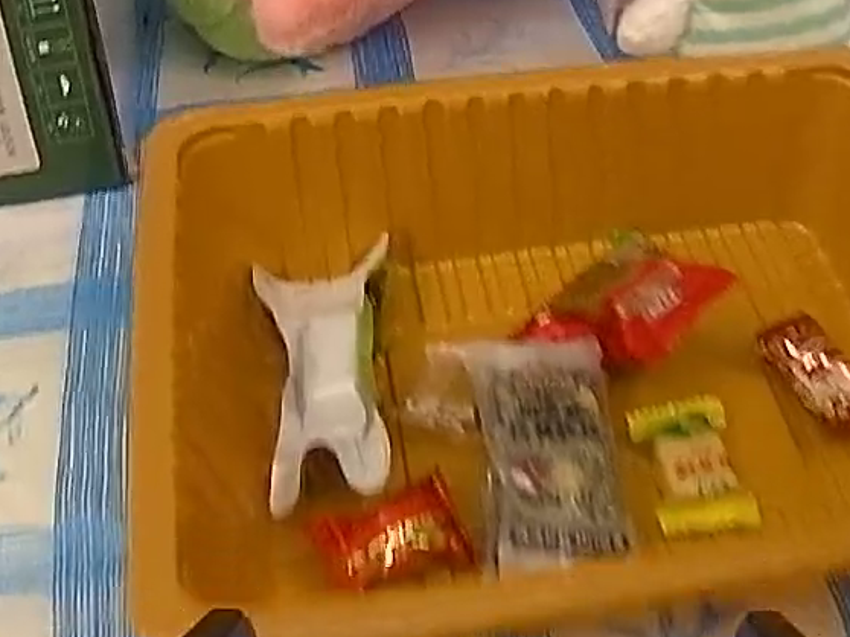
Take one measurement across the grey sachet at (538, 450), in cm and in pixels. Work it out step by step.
Real size ≈ 3.9 cm
Edges: (486, 461), (613, 436)
Apparent size = sqrt((613 - 486)^2 + (461 - 436)^2) = 129 px
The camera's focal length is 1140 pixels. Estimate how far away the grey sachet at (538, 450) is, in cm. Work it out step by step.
Depth = focal length * real size / apparent size = 1140 * 3.9 / 129 = 34.5 cm
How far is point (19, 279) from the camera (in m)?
0.419
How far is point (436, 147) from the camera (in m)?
0.396
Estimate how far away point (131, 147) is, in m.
0.456
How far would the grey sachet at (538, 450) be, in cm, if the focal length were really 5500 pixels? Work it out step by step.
Depth = focal length * real size / apparent size = 5500 * 3.9 / 129 = 166.3 cm
